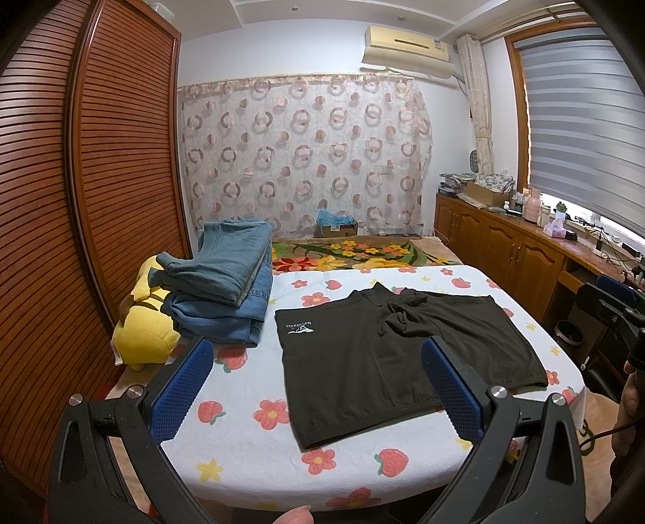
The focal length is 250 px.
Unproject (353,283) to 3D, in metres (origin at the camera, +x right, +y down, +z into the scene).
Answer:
(0.076, 0.021, 0.500)

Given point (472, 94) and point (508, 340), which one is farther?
point (472, 94)

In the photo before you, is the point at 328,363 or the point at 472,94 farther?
the point at 472,94

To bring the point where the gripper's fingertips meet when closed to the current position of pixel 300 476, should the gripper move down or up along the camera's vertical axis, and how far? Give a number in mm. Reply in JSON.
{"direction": "down", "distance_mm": 152}

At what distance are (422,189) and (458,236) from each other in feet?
1.790

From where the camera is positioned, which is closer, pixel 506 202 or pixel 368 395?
pixel 368 395

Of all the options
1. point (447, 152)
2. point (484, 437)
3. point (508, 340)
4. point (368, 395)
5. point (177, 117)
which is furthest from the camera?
point (447, 152)

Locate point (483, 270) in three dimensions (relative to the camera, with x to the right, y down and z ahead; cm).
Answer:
(121.8, -1.9, 151.6)

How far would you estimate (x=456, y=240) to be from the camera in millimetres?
1831

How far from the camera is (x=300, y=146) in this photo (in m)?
1.837

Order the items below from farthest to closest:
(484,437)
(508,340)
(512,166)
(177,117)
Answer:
(177,117)
(512,166)
(508,340)
(484,437)

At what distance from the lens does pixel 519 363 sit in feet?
0.843

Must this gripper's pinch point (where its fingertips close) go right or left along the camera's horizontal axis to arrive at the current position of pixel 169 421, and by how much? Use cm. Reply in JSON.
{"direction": "left", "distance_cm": 5.0}

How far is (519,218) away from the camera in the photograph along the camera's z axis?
1266 mm

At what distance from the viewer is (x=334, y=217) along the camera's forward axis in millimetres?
2039

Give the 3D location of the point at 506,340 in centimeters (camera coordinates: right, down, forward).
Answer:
(30.8, 10.8, 30.5)

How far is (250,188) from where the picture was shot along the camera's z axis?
196.7cm

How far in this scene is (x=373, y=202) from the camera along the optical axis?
2052mm

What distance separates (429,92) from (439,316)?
222.8 cm

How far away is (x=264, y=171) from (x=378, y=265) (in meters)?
1.295

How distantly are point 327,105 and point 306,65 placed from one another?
0.423 metres

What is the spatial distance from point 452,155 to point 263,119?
5.592 feet

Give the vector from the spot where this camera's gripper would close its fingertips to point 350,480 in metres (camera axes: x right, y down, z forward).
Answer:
(0.032, 0.154, 0.037)

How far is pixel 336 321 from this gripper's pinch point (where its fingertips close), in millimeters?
264

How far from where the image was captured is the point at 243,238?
0.415 m

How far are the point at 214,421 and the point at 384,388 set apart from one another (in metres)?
0.200

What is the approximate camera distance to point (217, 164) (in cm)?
184.7
